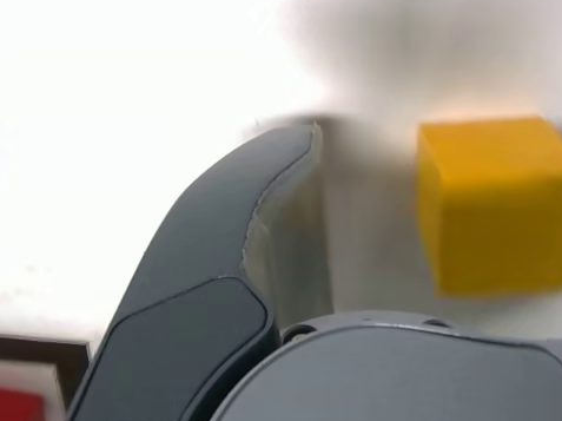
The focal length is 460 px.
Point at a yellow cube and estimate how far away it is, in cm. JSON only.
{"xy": [504, 186], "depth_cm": 11.9}
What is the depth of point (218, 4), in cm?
13.7
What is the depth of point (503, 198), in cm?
12.0
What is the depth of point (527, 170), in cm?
12.1
